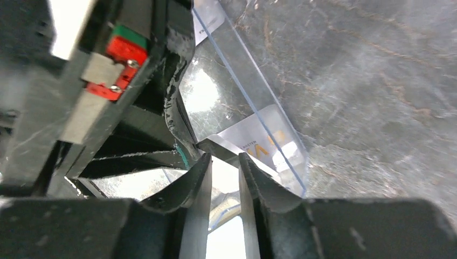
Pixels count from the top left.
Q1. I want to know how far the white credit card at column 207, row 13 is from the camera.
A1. About 7.8 inches.

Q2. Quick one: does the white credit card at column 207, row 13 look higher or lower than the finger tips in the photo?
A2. Higher.

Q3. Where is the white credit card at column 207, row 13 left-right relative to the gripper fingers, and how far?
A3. Left 0.6 inches.

